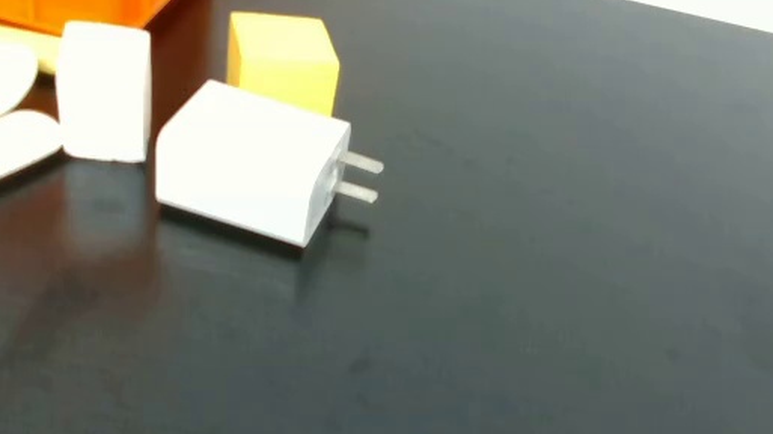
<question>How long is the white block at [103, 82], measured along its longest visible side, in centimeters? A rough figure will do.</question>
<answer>5 cm</answer>
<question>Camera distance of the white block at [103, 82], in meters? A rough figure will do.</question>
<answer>0.30 m</answer>
